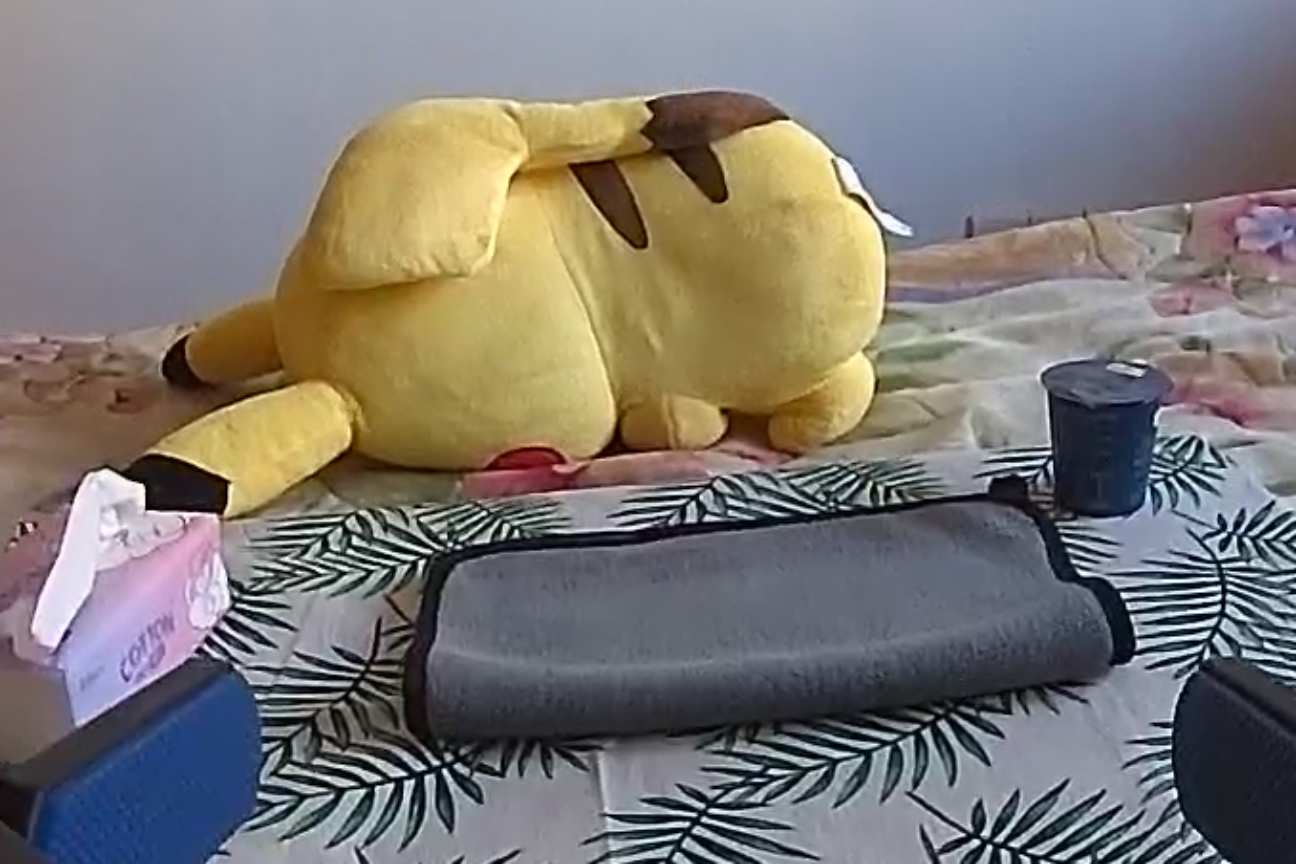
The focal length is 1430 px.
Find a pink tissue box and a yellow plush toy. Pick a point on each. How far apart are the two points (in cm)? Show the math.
Pink tissue box: at (85, 626), depth ≈ 51.2 cm
Yellow plush toy: at (582, 301), depth ≈ 84.6 cm
Difference across the image ≈ 21.4 cm
Depth difference = 84.6 - 51.2 = 33.4 cm
Distance = sqrt(difference across the image^2 + depth difference^2) = sqrt(21.4^2 + 33.4^2) = 39.7 cm
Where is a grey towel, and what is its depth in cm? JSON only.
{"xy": [763, 620], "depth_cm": 59.3}
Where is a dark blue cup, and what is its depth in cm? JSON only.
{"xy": [1101, 434], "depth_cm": 68.4}
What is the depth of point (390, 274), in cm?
78.9
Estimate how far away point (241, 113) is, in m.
1.771
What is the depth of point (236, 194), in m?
1.802
